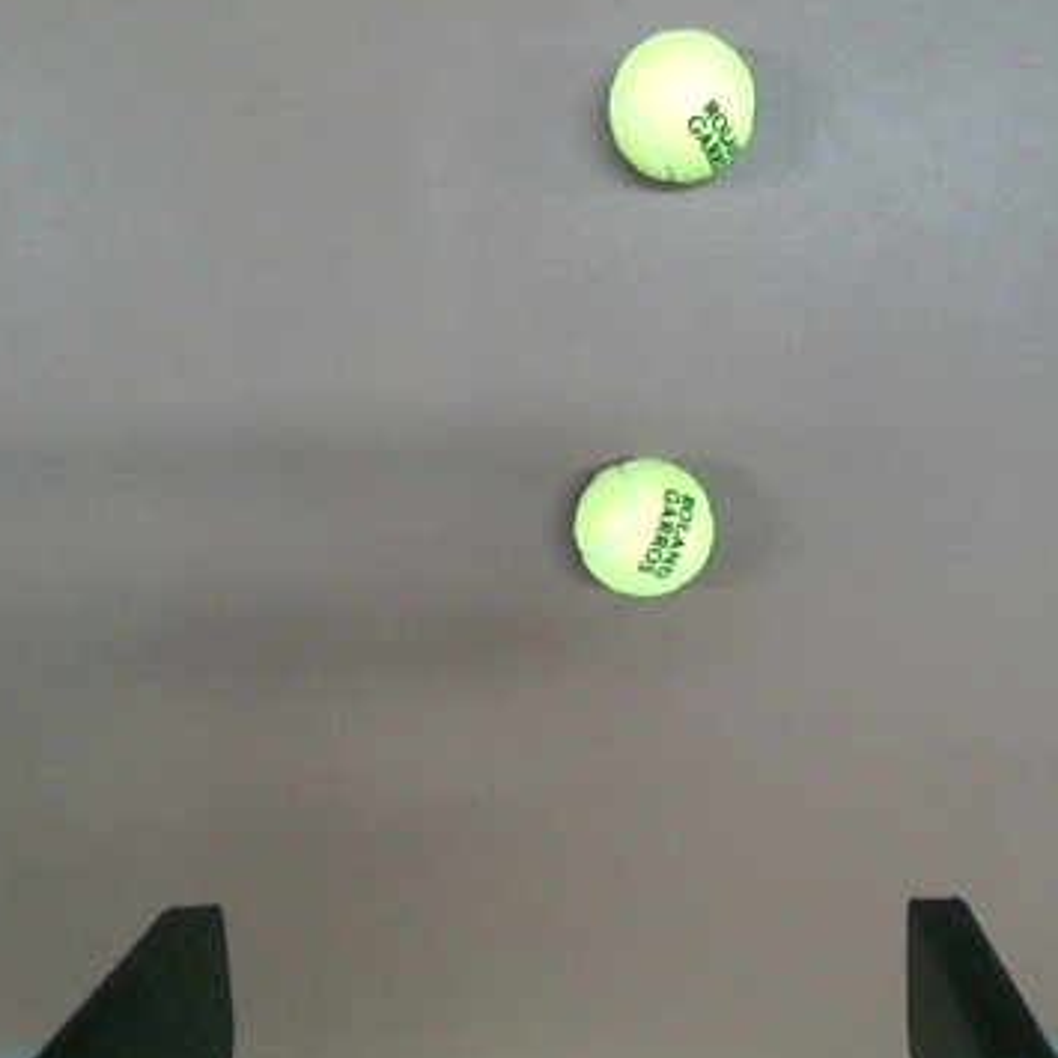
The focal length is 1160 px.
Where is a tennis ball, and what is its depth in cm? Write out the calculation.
Location: (680, 87)
Endpoints: (680, 31), (680, 183)
Size in pixels = 183 - 31 = 152 px
Physical size: about 6.7 cm
Distance = focal length * physical size / size in pixels = 1160 * 6.7 / 152 = 51.1 cm
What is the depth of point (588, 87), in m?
0.570
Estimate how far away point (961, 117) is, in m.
0.568
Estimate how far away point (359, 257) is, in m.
0.589
